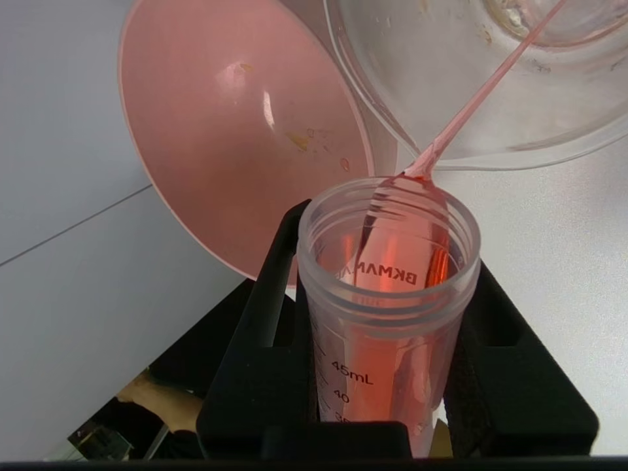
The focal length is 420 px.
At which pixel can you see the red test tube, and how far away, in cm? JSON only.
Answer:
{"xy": [387, 307], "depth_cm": 7.3}

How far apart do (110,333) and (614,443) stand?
50.3 cm

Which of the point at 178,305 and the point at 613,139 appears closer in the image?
the point at 613,139

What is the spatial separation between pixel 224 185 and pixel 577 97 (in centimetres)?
19.2

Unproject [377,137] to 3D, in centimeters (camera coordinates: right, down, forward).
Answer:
(2.5, -3.8, 16.1)

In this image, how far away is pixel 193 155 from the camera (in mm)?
255

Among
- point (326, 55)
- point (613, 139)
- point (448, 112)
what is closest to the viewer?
point (326, 55)

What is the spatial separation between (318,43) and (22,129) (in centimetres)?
21.7

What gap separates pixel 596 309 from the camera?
21.6cm

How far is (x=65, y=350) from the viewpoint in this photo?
45.3 cm

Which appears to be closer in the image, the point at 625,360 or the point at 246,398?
the point at 246,398

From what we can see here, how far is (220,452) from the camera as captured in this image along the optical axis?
0.066m

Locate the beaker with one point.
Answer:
[574, 99]

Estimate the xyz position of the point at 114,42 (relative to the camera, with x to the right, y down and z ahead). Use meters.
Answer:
(-0.129, -0.124, 0.276)

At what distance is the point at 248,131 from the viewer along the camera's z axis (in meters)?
0.262

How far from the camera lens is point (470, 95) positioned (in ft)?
0.651

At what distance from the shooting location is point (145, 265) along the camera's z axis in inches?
19.17

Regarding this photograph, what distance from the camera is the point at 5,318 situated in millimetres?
352

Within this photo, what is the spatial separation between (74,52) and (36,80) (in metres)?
0.028
